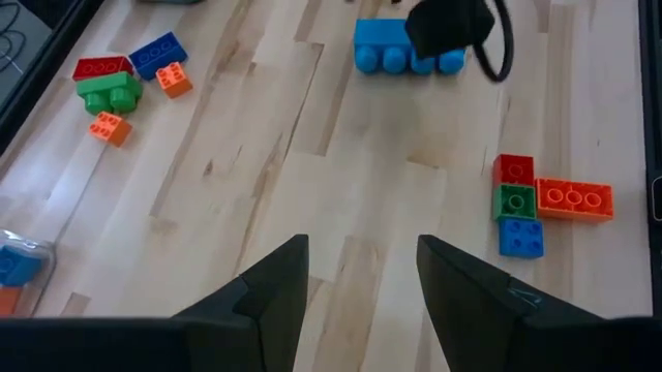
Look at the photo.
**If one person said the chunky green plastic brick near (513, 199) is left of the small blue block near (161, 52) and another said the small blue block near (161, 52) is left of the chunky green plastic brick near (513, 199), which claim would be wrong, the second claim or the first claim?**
the first claim

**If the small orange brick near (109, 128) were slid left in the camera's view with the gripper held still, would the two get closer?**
no

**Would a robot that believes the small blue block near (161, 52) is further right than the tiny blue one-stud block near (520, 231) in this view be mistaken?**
yes

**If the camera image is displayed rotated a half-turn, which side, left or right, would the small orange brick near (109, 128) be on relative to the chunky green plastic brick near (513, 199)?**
right

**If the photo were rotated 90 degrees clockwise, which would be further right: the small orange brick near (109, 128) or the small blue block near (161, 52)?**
the small blue block

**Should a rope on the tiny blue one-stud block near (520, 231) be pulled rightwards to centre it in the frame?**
no

